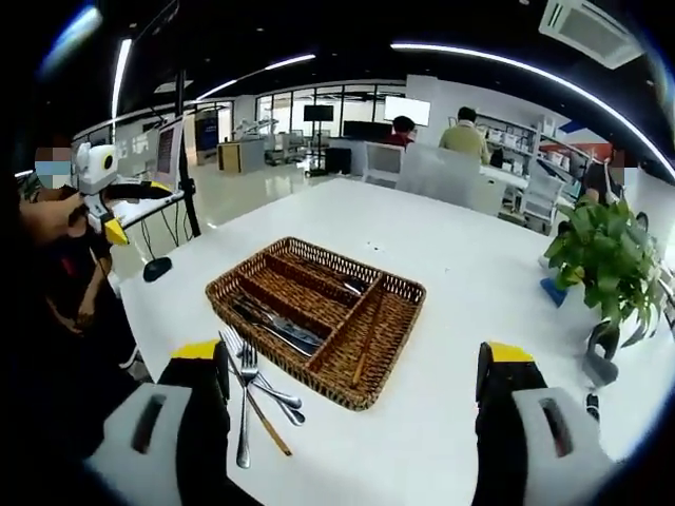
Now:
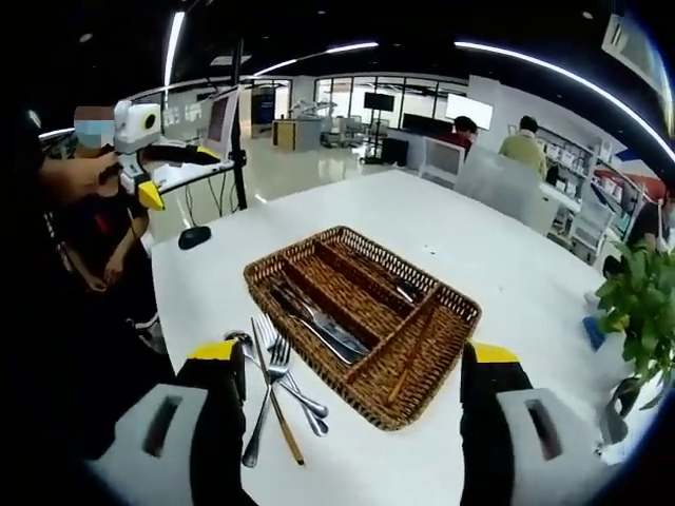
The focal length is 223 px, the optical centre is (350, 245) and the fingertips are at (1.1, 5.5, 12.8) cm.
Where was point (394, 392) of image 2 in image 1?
[357, 374]
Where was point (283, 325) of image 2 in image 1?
[246, 331]
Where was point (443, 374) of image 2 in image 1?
[397, 351]
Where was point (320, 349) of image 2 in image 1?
[283, 348]
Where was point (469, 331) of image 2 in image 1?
[416, 310]
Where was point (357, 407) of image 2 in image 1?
[324, 392]
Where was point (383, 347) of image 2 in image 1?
[337, 335]
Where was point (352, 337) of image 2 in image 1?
[310, 333]
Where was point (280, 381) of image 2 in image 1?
[253, 381]
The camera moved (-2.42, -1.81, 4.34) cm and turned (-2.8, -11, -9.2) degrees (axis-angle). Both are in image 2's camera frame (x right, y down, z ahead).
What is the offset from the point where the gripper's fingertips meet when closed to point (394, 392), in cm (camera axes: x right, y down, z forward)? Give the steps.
Same point in image 1: (357, 374)
Lens distortion: too large to triangulate
Depth by eye ≈ 24.4 cm
Right of the camera ≈ 5.9 cm
Down from the camera ≈ 19.5 cm
Offset = (right, down, depth) − fingertips = (5.9, 19.5, 24.4) − (1.1, 5.5, 12.8) = (4.8, 14.0, 11.6) cm
Would the fingertips close on that exact spot? no
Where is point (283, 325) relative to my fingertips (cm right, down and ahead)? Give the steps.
Same point in image 1: (246, 331)
Lens distortion: too large to triangulate
Depth by eye ≈ 28.9 cm
Right of the camera ≈ -9.5 cm
Down from the camera ≈ 11.2 cm
Offset = (right, down, depth) − fingertips = (-9.5, 11.2, 28.9) − (1.1, 5.5, 12.8) = (-10.6, 5.7, 16.1) cm
Would the fingertips close on that exact spot? no
